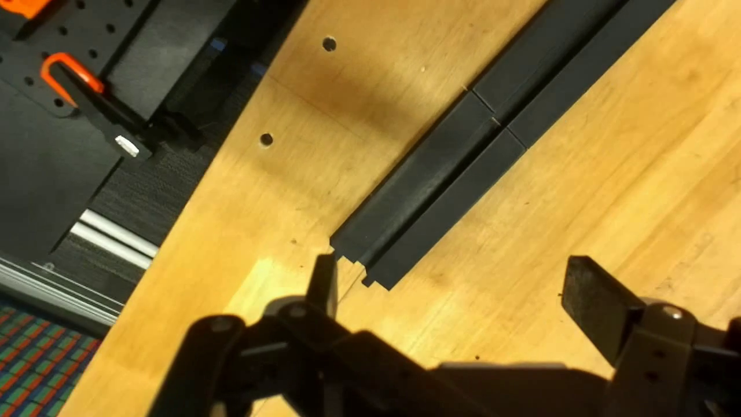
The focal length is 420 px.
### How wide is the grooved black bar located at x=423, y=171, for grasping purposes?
Roughly 3.5 cm

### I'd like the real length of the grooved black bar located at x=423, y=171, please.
Roughly 15.6 cm

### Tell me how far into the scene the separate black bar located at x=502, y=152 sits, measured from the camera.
Roughly 31.6 cm

